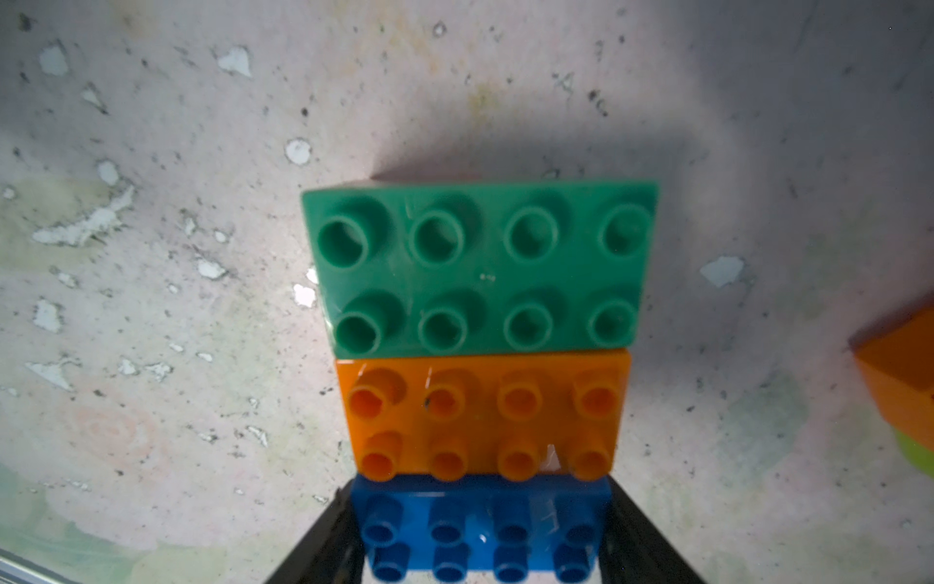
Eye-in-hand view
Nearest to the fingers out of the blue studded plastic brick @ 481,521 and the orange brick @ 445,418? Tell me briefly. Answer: It would be the blue studded plastic brick.
